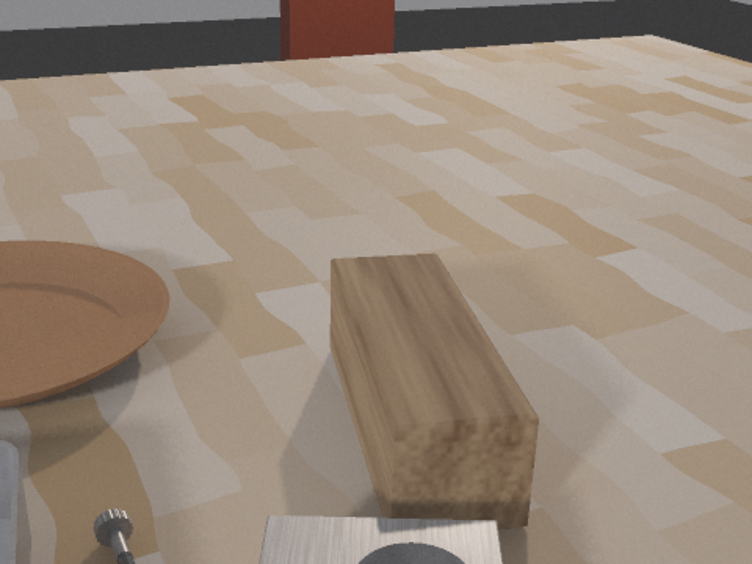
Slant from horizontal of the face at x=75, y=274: 31 degrees
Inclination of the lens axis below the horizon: 25 degrees
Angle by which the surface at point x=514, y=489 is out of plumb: 0 degrees
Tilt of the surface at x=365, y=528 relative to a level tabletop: 0 degrees
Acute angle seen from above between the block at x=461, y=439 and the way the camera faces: 11 degrees
